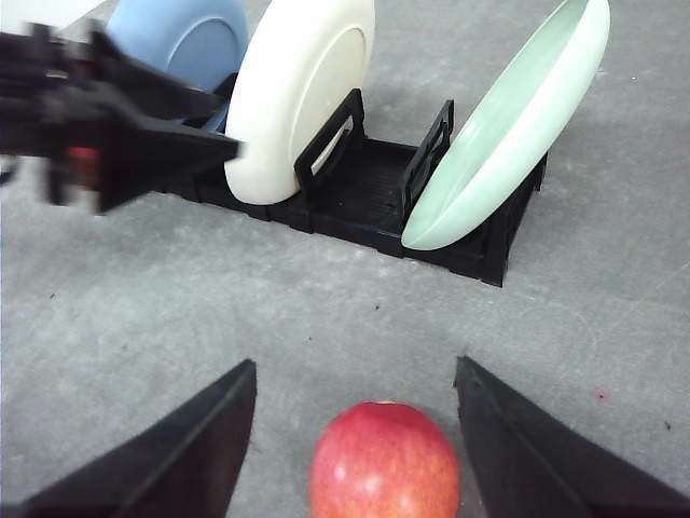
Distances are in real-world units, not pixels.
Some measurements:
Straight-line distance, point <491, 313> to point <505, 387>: 25.2 centimetres.
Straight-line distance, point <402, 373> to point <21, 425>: 28.7 centimetres.
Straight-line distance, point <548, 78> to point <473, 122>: 17.3 centimetres.
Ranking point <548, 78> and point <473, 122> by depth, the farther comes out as point <473, 122>.
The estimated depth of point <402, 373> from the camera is 33.5 centimetres.
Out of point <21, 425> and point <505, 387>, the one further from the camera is point <21, 425>.
